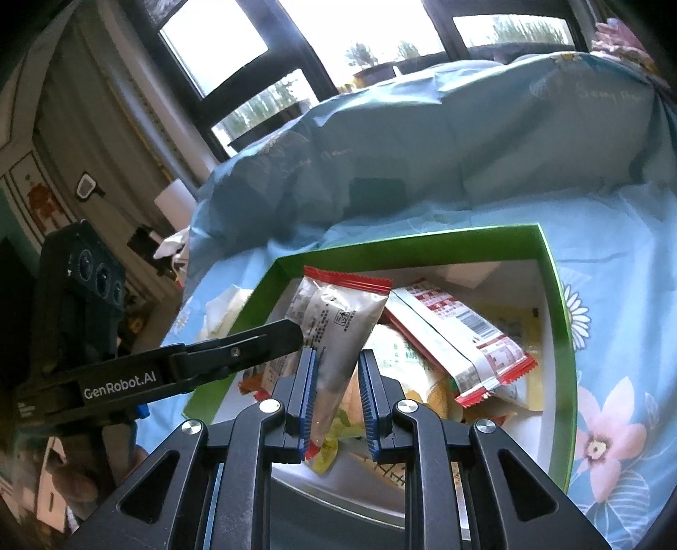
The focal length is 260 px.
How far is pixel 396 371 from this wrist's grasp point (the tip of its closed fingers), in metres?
0.039

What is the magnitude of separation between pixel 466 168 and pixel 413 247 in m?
0.222

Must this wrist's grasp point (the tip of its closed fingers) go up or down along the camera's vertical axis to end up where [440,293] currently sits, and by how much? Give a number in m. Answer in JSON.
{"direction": "up", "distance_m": 0.033}

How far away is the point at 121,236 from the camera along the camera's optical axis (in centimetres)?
141.9

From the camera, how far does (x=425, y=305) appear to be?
185 mm

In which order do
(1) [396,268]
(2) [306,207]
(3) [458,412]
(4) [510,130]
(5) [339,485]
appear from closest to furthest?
(3) [458,412], (5) [339,485], (1) [396,268], (4) [510,130], (2) [306,207]

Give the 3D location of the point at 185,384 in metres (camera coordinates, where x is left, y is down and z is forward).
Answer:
(0.054, 0.034, 0.079)

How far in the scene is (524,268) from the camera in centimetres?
17.5

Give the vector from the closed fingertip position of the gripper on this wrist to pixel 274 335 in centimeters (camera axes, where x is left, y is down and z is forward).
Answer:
(3.1, -1.4, -0.3)

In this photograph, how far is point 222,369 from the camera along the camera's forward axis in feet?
0.342

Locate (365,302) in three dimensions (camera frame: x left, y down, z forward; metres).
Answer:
(-0.015, 0.006, 0.128)

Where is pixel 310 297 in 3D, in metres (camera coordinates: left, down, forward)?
(0.015, 0.004, 0.150)

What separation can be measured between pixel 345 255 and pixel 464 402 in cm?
17.7

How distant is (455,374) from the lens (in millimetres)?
122

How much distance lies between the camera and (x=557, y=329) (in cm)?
11.4

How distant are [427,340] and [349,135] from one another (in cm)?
38.0

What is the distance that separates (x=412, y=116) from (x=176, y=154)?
1217mm

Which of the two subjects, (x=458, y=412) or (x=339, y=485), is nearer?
(x=458, y=412)

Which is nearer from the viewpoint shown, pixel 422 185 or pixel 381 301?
pixel 381 301

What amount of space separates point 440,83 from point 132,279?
2.464 metres

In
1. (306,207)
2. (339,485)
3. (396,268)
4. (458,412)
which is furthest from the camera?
(306,207)

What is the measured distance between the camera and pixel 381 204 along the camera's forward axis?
0.400 metres

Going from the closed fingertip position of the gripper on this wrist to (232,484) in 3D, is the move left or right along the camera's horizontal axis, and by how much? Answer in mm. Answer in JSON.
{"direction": "left", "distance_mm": 26}

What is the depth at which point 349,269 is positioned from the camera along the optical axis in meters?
0.264

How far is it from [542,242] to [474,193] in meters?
0.201

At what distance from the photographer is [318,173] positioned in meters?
0.438

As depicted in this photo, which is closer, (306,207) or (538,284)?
(538,284)
